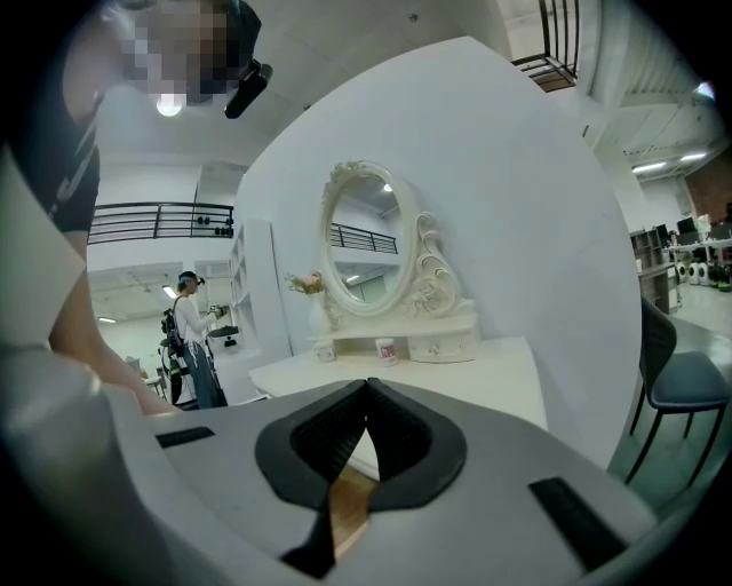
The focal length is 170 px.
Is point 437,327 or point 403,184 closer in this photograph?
point 437,327

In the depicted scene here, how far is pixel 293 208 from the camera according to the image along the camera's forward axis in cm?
109.9

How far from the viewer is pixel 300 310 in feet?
3.715

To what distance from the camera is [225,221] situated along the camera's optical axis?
304.5 cm

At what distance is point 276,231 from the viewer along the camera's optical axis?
51.64 inches

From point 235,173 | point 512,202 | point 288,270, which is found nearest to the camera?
point 512,202

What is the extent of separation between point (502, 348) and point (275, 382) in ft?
2.219

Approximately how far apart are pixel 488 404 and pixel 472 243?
42.3cm

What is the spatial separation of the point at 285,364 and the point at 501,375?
2.626 feet

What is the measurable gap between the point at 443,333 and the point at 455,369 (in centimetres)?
8.4

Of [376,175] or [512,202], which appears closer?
[512,202]

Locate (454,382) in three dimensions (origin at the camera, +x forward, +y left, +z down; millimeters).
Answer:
(288, -166, 172)

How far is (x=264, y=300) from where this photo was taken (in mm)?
1246

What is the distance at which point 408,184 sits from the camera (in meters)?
0.554

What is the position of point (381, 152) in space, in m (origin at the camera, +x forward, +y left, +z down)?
(0.613, -0.059, -0.590)

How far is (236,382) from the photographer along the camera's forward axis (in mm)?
962

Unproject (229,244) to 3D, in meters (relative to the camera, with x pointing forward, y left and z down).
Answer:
(2.667, 2.572, -0.901)

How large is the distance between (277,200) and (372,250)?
3.797 ft

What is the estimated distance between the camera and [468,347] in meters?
0.349

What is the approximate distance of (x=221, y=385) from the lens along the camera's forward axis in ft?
2.877

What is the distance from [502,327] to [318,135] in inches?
55.69

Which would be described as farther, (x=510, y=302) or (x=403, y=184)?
(x=403, y=184)

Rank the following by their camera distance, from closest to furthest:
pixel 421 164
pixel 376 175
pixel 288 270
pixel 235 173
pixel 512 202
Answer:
pixel 512 202
pixel 421 164
pixel 376 175
pixel 288 270
pixel 235 173
